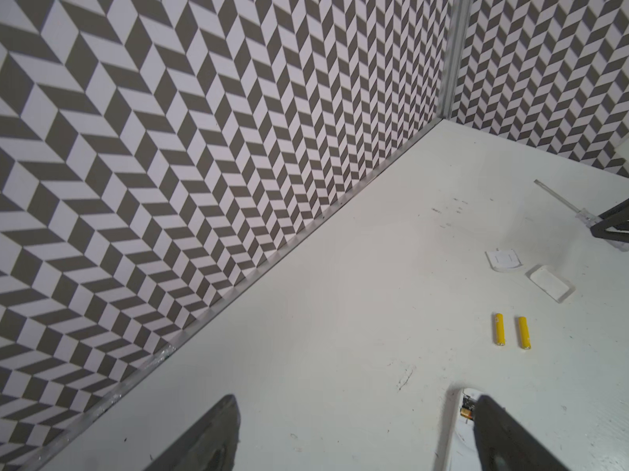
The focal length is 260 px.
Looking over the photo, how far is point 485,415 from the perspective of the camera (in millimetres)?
72

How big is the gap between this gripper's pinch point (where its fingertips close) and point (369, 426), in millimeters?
274

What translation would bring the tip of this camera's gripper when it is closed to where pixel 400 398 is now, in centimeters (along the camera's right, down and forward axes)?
(9.7, 13.8, 22.5)

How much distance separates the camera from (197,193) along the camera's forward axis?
394mm

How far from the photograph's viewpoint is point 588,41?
0.472m

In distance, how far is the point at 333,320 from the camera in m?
0.403

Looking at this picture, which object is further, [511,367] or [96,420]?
[96,420]

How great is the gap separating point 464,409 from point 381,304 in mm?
168

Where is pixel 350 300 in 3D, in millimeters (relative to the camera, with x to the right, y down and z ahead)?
(61, 100, 418)

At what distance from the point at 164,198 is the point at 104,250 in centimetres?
8.6

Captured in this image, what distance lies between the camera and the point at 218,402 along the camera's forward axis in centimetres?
8.4

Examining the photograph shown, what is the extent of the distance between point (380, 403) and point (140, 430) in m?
0.316

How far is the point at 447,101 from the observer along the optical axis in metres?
0.714

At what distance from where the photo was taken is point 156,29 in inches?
11.78

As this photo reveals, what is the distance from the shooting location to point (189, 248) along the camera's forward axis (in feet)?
1.368

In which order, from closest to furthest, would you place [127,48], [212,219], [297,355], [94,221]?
[127,48], [94,221], [297,355], [212,219]

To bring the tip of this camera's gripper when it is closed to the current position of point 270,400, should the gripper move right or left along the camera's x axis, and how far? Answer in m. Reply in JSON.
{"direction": "left", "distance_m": 0.070}

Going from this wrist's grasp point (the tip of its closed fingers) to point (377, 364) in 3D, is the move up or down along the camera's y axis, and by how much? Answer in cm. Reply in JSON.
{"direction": "down", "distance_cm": 10.9}

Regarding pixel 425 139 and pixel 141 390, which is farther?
pixel 425 139

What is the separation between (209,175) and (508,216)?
51.5 cm

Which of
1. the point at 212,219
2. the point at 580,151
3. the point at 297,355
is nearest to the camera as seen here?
the point at 297,355

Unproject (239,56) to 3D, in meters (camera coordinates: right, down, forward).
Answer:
(-0.086, -0.201, 0.357)

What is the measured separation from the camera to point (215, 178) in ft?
1.316

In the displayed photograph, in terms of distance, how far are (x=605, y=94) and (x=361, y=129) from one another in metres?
0.499

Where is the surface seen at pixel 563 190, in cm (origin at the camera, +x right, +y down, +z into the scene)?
(50.1, -8.8, 47.6)

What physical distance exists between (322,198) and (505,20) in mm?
533

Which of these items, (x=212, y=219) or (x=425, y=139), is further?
(x=425, y=139)
